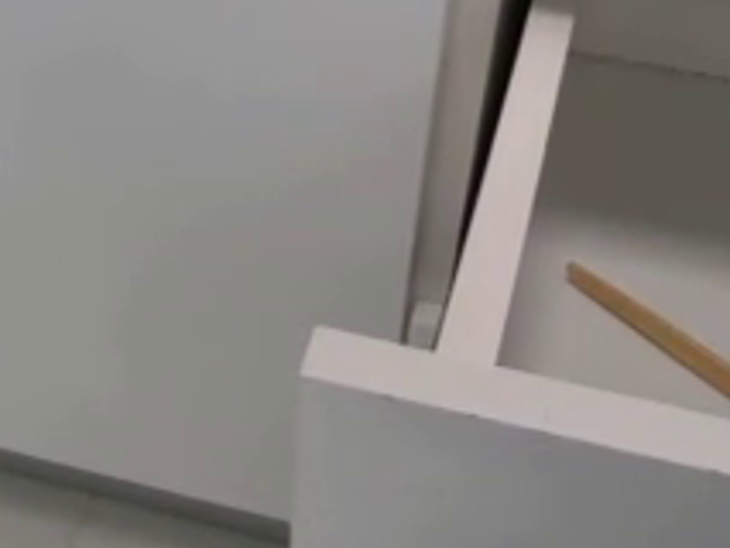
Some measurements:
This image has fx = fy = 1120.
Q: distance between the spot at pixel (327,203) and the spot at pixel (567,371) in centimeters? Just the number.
14
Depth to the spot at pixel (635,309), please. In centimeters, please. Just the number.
53
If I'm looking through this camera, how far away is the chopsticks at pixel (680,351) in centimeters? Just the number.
52
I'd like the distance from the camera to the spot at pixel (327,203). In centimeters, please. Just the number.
54
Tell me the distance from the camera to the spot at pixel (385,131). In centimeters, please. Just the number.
50
